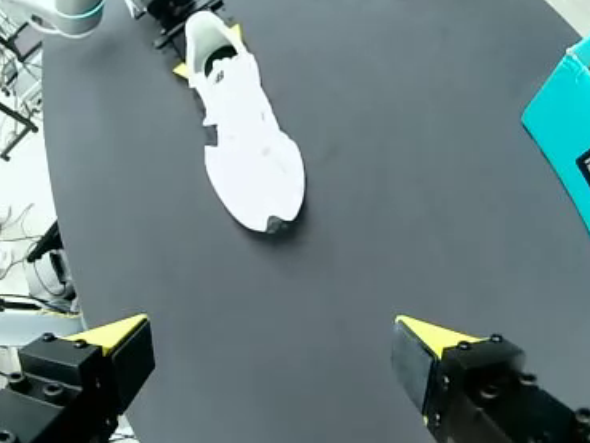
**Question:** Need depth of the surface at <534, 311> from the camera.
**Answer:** roughly 32.8cm

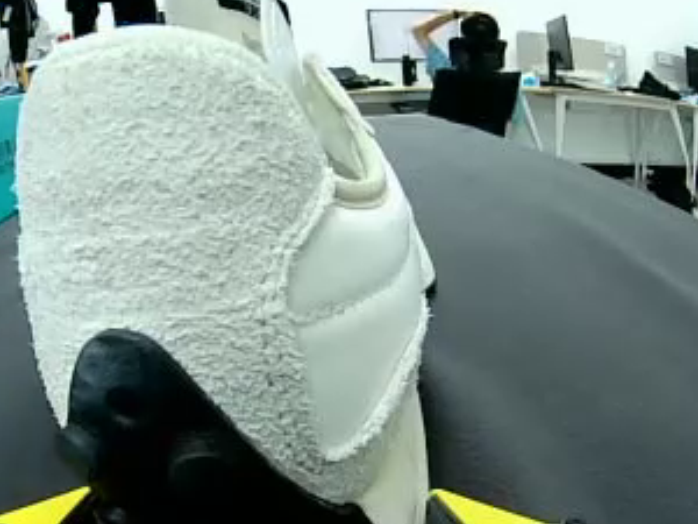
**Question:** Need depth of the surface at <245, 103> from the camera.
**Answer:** roughly 6.9cm

